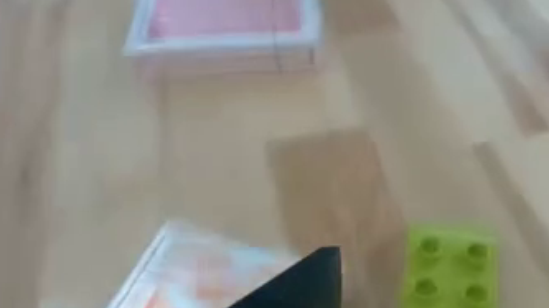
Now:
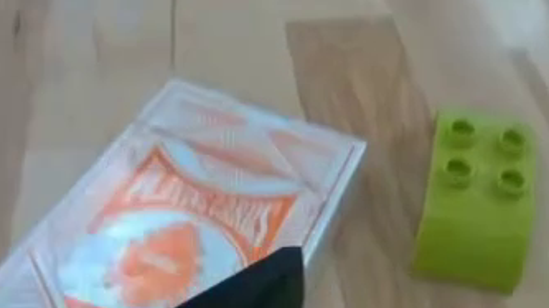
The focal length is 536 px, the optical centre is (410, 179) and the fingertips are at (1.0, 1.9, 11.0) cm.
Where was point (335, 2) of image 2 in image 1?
[311, 116]
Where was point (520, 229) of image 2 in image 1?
out of view
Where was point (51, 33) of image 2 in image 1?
[56, 180]
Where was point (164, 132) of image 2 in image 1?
[162, 277]
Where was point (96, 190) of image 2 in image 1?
out of view
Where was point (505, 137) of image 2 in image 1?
[469, 251]
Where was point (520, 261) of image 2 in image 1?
out of view
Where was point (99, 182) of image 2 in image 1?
out of view
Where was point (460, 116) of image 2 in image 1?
[428, 234]
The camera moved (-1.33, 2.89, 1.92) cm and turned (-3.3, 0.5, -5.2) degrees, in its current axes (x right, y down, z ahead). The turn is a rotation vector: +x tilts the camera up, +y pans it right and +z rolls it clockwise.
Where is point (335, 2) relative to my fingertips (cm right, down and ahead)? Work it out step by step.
Same point in image 1: (311, 116)
Lens distortion: small
With the camera's turn undone = (311, 116) rotated by (3.3, -0.5, 5.2) degrees = (313, 75)
Disparity in y = 75 - 2 = 73 px
Pixels from centre = 75 - 179 = -104 px
Depth = (focal length × move down - pixels from centre × move ahead) / disparity = (536 × 2.89 - (-104) × 1.92) / 73 = (1549.04 - (-199.68)) / 73 = 1748.72 / 73 = 24.0 cm
Right of the camera = (x - centre x) × depth / focal length = (335 - 410) × 24.0 / 536 = -3.4 cm
Down from the camera = (y - centre y) × depth / focal length = (2 - 179) × 24.0 / 536 = -7.9 cm
From the fingertips = (right, down, depth) - fingertips = (-3.4, -7.9, 24.0) - (1.0, 1.9, 11.0) = (-4.4, -9.8, 13.0) cm
If I closed now, would that point be between the fingertips? no
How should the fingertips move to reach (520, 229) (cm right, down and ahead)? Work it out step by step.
Same point in image 1: out of view, so can't triangulate
Depth by eye ≈ 15.0 cm
Right of the camera = (x - centre x) × depth / focal length = (520 - 410) × 15.0 / 536 = 3.1 cm
Down from the camera = (y - centre y) × depth / focal length = (229 - 179) × 15.0 / 536 = 1.4 cm
From the fingertips = (right, down, depth) - fingertips = (3.1, 1.4, 15.0) - (1.0, 1.9, 11.0) = (2.1, -0.5, 4.0) cm
If I closed now, would that point be between the fingertips? no
